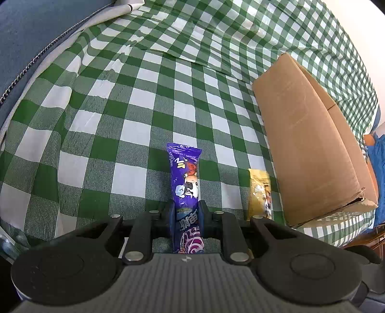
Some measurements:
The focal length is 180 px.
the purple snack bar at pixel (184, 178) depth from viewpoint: 16 centimeters.
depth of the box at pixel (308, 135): 23 centimeters.
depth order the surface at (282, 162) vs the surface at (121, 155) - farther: The surface at (282, 162).
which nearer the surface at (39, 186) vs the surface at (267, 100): The surface at (39, 186).
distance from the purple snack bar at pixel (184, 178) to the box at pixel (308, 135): 21 centimeters.
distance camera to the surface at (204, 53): 38 centimeters.
